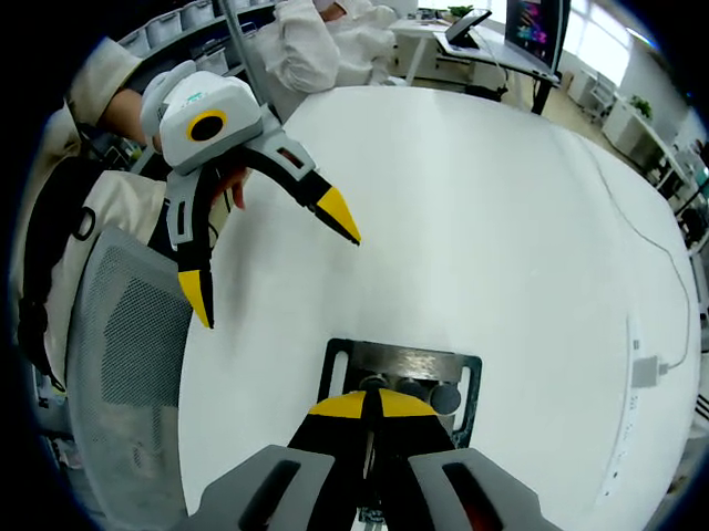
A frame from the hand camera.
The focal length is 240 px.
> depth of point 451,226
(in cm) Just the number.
23.8
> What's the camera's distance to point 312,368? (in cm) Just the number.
20.0
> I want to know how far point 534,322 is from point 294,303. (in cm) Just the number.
24.4
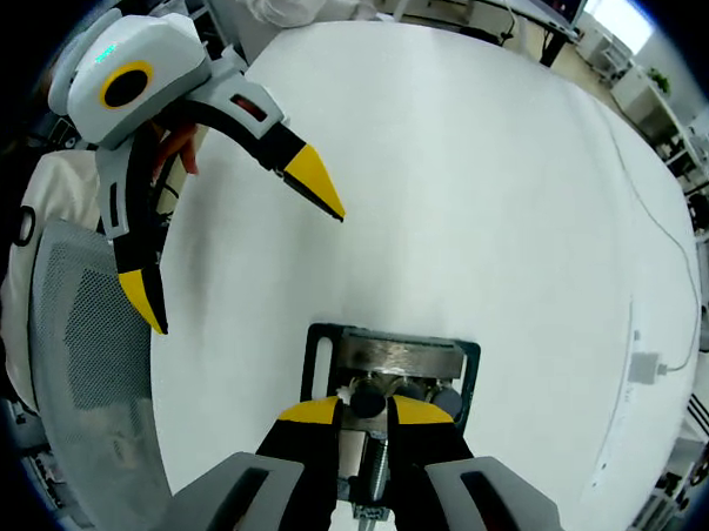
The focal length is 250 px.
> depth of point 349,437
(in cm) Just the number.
14.8
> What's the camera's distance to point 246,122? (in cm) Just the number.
11.3
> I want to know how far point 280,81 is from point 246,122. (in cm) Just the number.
22.3
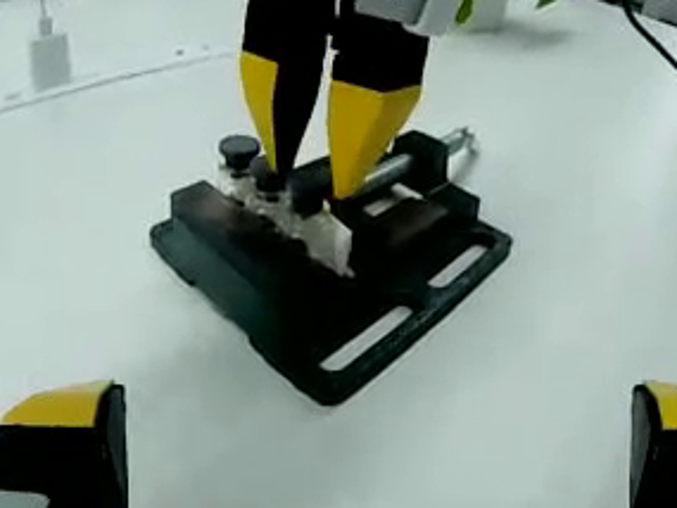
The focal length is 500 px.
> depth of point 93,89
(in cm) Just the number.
41.7
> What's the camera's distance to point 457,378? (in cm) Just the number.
20.4
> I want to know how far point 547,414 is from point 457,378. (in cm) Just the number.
4.2
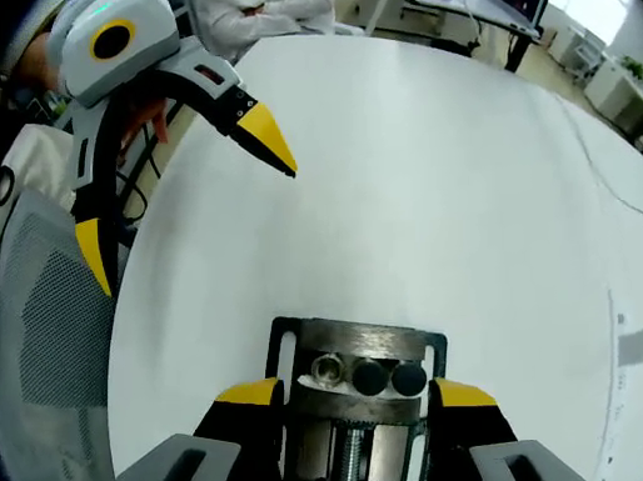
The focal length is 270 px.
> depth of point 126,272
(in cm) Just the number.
23.1
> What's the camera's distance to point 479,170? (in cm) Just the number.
25.4
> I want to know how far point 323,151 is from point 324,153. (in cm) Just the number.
0.2
